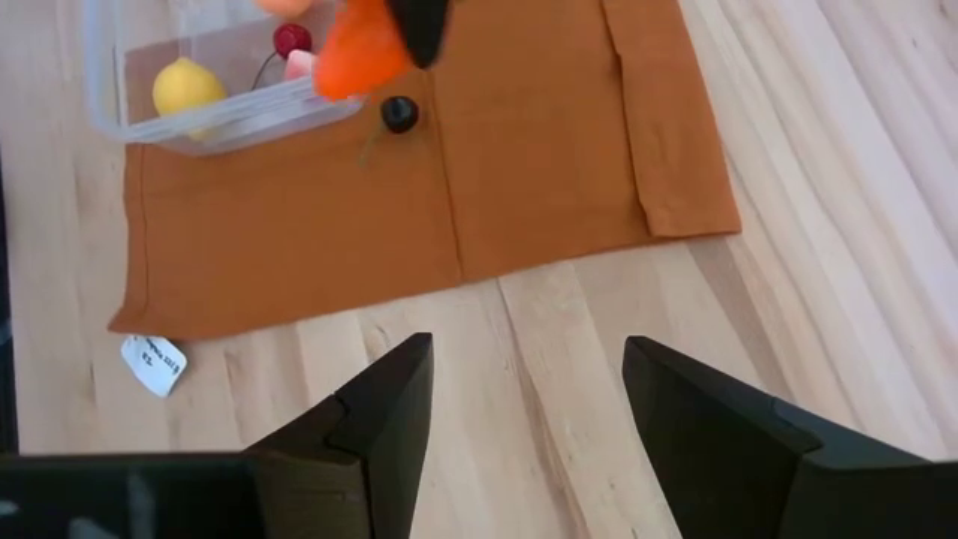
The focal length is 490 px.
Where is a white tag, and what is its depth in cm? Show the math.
Position in the image: (153, 360)
Opposite edges: (138, 380), (166, 339)
Size in pixels = √((166 - 138)² + (380 - 339)²) = 50 px
Real size ≈ 3.3 cm
Depth = focal length × real size / size in pixels = 490 × 3.3 / 50 = 32.3 cm
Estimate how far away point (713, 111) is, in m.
0.32
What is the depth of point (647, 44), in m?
0.32
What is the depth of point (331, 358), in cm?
30.9
